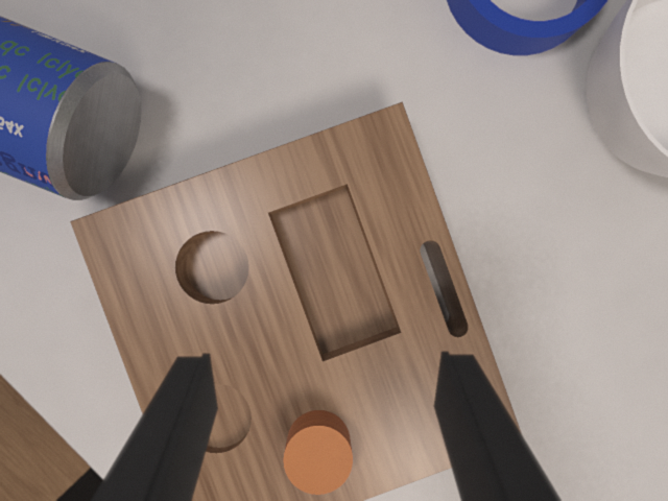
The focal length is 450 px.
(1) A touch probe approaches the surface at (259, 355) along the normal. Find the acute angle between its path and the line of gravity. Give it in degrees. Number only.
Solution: 0
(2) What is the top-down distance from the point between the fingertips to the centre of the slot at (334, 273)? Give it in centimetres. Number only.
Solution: 1.3
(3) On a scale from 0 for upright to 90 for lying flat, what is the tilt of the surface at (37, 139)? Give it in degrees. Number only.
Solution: 68
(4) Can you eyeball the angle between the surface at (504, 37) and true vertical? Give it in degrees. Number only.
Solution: 1
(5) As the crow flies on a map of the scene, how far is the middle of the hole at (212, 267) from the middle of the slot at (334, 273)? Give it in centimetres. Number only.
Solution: 6.5
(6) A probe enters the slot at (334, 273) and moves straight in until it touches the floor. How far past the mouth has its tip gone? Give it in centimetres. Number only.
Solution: 1.6
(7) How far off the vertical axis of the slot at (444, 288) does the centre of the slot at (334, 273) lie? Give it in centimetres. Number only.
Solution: 5.9
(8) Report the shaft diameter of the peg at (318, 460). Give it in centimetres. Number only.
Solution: 3.4
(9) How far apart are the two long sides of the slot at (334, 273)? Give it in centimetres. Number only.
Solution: 4.5
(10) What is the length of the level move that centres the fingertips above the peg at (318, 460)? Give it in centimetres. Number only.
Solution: 7.7
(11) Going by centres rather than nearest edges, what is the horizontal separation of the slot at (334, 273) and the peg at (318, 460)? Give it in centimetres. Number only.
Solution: 9.0
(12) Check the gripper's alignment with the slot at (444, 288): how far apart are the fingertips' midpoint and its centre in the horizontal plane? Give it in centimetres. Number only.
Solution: 6.3
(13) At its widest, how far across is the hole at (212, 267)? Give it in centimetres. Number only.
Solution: 3.9
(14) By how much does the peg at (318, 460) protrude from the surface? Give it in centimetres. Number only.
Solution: 2.1
